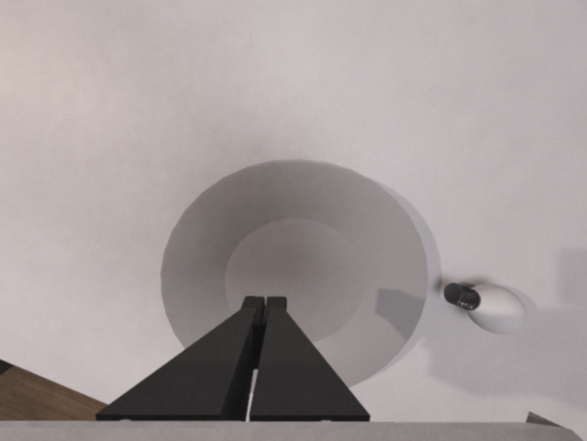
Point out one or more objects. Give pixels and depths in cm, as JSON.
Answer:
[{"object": "bulb", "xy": [489, 306], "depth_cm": 16.3}, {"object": "plate", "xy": [301, 256], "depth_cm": 17.8}]

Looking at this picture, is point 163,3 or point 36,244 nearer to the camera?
point 163,3

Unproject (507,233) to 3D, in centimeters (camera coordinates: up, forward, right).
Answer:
(-1.1, 18.0, 17.6)

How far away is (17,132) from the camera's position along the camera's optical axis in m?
0.156

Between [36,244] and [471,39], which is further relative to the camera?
[36,244]

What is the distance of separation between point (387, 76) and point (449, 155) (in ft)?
0.243

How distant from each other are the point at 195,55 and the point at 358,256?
0.185 m

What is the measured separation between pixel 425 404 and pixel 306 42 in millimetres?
339

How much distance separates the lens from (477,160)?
16.5cm

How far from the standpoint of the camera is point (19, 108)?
152mm

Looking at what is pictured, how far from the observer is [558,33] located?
0.479 ft

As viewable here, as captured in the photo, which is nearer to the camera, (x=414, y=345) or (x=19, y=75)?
(x=19, y=75)

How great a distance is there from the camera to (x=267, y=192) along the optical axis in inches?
6.14

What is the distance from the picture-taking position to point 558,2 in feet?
0.465

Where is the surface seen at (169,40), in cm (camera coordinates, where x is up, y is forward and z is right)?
(11.8, 14.4, -8.2)

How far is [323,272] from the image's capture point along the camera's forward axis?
181 mm

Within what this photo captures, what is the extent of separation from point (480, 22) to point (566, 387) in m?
0.343

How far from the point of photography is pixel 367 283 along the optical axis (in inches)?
7.23
